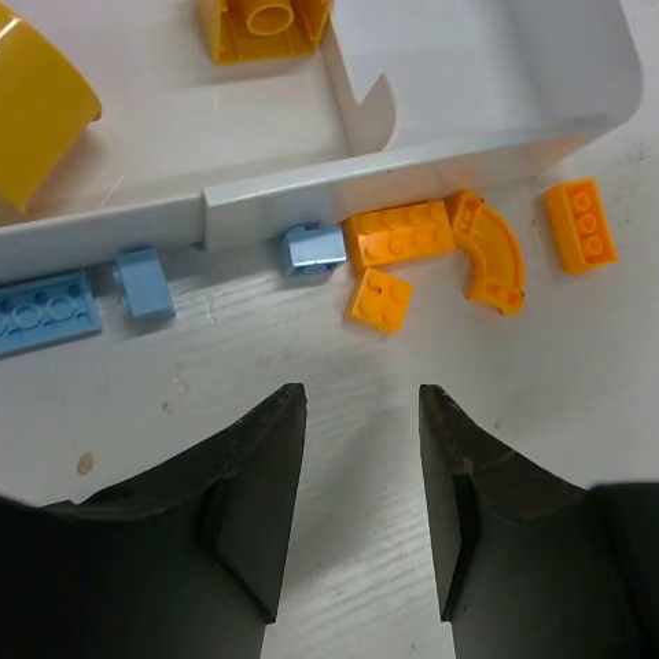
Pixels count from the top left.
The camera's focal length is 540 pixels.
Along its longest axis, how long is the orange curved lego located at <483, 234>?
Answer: ~1.6 in
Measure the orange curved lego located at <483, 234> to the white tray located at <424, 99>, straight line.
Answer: ~2.0 in
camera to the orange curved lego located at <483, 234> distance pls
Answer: ~7.2 in
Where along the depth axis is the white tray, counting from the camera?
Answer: ~7.2 in
